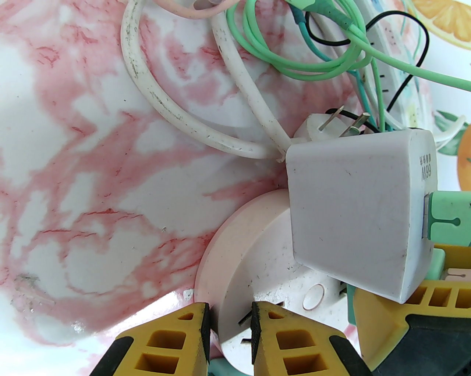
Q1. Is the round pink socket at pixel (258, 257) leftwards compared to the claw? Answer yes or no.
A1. no

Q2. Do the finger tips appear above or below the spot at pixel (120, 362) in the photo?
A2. above

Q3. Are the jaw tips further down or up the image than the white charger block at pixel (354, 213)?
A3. down

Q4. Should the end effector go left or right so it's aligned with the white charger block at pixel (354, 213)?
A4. right

